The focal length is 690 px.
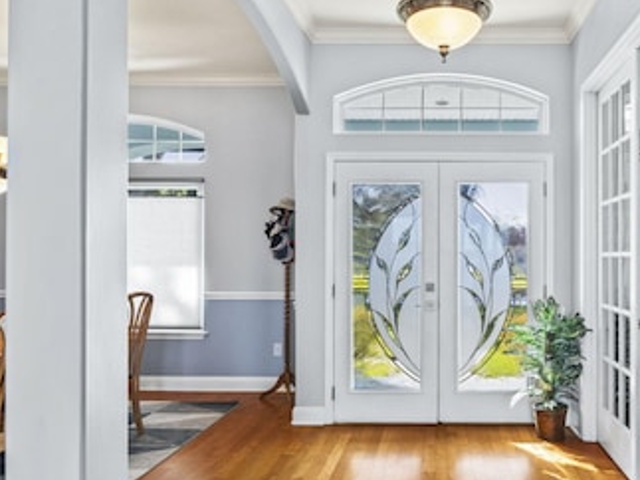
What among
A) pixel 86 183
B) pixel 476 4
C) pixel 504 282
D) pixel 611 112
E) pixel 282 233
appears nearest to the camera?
pixel 86 183

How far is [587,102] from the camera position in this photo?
178 inches

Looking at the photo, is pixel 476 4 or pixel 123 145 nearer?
pixel 123 145

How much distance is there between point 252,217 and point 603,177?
3.33 m

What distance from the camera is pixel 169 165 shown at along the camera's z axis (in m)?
6.73

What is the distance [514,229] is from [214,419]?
274cm

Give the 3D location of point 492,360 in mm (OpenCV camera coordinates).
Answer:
(1283, 893, 4958)

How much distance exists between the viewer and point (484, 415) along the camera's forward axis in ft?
16.2

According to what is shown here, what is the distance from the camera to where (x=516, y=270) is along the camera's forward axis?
4.93m

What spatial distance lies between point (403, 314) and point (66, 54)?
11.8 ft

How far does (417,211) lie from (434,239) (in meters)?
0.25

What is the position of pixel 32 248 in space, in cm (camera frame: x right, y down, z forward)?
(-71, 2, 189)

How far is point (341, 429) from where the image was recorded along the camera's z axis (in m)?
5.04

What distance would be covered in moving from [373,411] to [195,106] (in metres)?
3.34

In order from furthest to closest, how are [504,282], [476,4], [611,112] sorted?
[504,282], [611,112], [476,4]

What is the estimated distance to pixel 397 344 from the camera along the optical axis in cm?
510

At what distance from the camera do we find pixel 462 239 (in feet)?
16.4

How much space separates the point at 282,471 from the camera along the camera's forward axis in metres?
4.12

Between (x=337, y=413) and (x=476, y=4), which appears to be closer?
(x=476, y=4)

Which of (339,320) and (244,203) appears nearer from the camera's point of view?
(339,320)

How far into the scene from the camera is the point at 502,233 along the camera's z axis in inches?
195

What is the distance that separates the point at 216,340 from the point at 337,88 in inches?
108

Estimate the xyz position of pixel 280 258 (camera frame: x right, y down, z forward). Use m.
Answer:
(-0.31, 0.16, 6.02)
